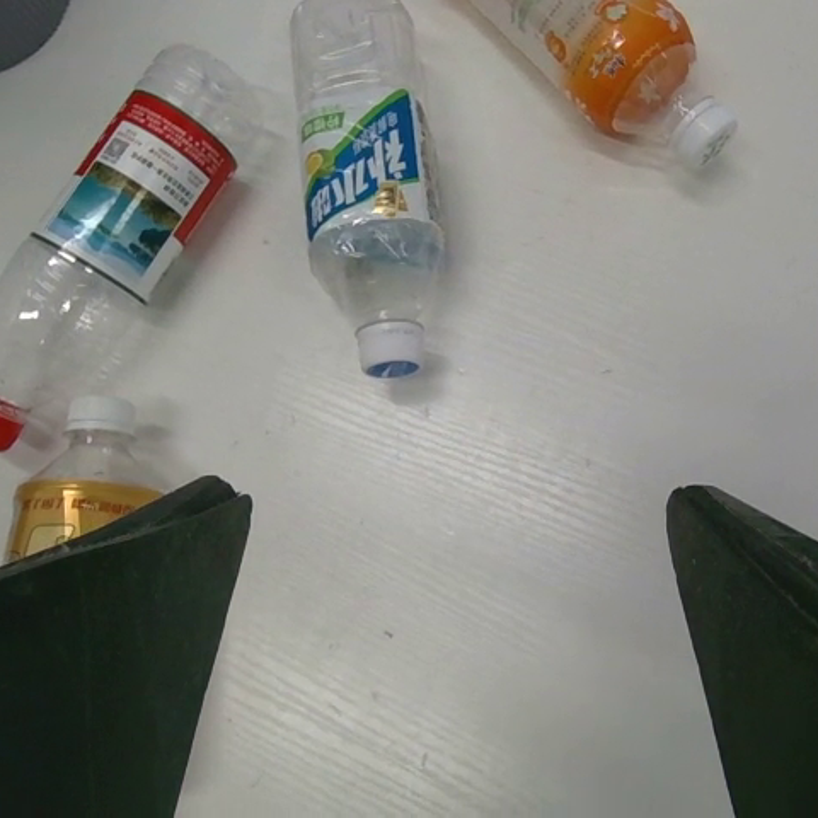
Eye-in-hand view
Question: remaining end effector advance to the orange-labelled bottle seen at (x=609, y=46)?
Answer: Roughly 26.9 centimeters

Question: Is the robot's tool lined up with the orange-labelled bottle seen at (x=609, y=46), allowing 5.1 centimeters of error?
Answer: No

